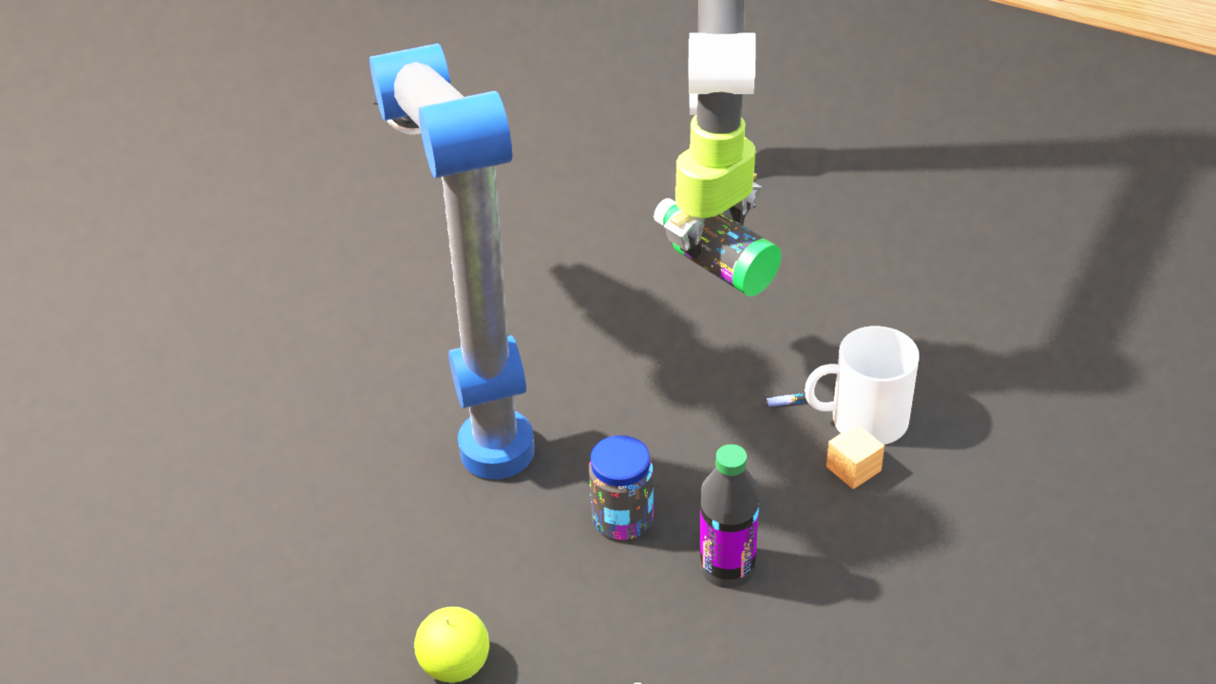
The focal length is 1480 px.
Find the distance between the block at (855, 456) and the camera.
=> Maybe 1.64 metres.
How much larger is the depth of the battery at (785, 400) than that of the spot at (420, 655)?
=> 0.28 metres.
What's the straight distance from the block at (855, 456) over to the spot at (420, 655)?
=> Roughly 0.52 metres in a straight line.
